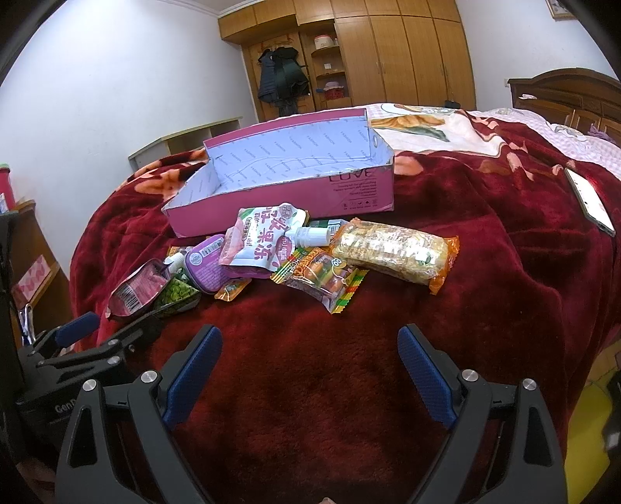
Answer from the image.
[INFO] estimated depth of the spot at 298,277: 0.170 m
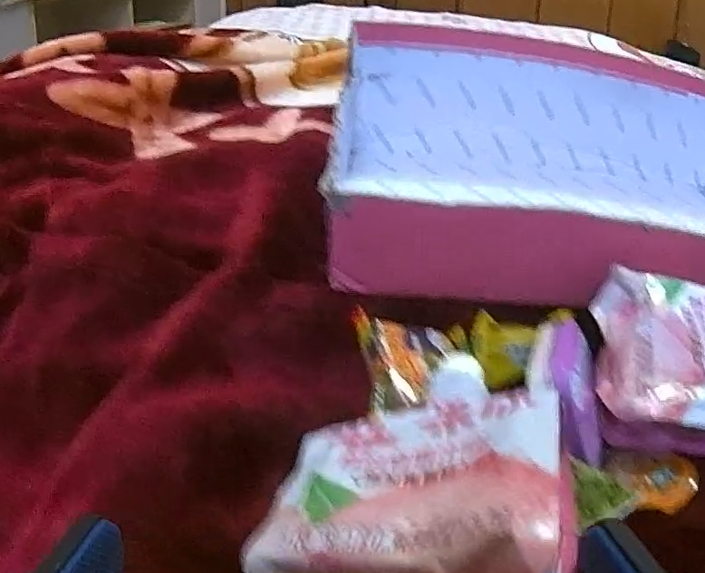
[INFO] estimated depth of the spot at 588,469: 0.146 m
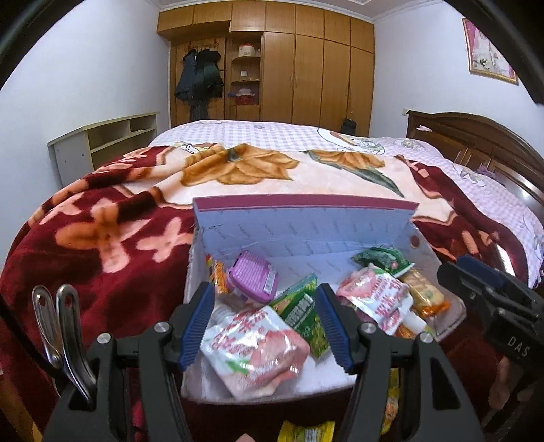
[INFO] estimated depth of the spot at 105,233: 0.246 m
